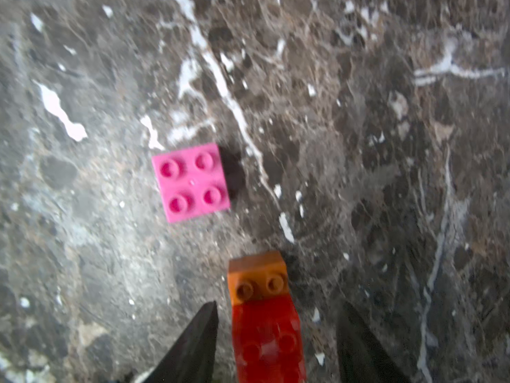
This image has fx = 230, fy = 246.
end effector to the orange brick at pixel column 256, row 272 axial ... 0.026m
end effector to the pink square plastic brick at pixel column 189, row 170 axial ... 0.042m
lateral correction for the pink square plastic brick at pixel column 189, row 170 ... left
